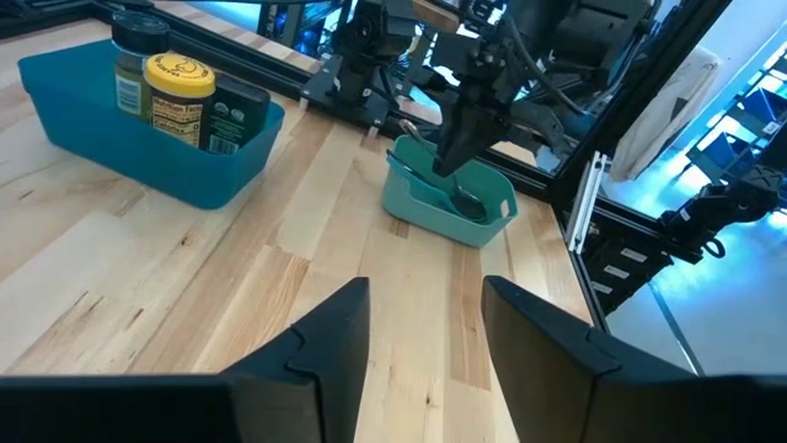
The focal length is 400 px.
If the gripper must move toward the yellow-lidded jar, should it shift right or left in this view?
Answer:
left
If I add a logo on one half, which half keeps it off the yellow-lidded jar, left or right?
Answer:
right
